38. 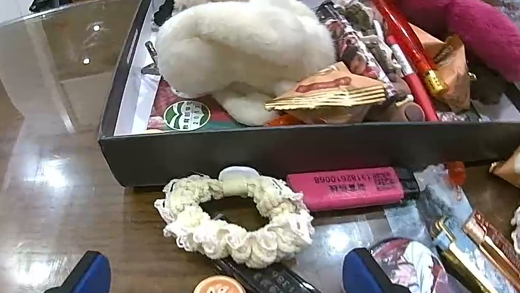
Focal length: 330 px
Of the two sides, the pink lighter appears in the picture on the right.
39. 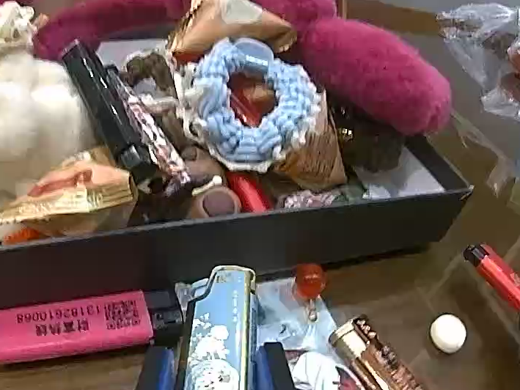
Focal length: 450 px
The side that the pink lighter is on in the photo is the left.
